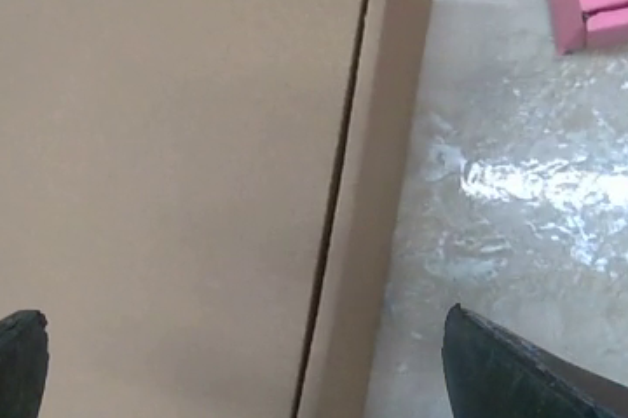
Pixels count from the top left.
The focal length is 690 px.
**Checking: how far is the box seen at 135,134 from my camera right now? Answer in mm. No need to be exact. Leave out the unit.**
220

**Looking at the image, does the box seen at 135,134 sit to the right of the end effector?**
No

